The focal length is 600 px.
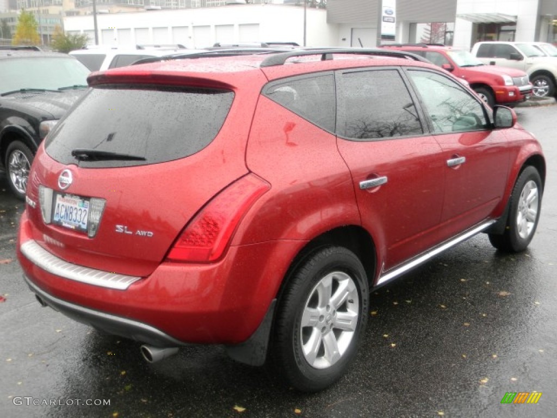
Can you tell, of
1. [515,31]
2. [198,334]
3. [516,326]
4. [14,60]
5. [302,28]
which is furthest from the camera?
[302,28]

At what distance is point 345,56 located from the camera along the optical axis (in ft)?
12.8

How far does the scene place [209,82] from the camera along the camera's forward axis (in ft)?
9.81

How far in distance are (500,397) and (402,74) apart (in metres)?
2.11

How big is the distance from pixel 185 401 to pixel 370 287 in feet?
4.27

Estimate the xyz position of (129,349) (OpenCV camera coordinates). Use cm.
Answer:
(-93, 88, 375)

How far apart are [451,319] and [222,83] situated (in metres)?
2.32

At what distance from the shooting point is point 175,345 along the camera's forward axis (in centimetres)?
282

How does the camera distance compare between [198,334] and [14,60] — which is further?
[14,60]

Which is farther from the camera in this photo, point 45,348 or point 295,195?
point 45,348

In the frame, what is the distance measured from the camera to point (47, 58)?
9.00m

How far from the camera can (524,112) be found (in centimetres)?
1820

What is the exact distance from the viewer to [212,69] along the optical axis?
3125 millimetres

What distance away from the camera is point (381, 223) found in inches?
139

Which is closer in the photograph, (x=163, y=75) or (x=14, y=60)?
(x=163, y=75)

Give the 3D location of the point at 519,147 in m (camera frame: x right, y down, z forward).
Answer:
(2.02, -0.51, 5.04)

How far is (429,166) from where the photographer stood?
3.92 meters

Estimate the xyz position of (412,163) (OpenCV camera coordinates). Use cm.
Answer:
(84, -29, 376)

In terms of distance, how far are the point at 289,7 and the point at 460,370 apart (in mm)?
49857

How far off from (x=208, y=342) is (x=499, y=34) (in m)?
45.3

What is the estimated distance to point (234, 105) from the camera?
293 cm

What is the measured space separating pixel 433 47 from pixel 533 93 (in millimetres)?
5798

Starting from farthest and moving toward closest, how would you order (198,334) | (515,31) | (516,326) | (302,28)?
(302,28) → (515,31) → (516,326) → (198,334)
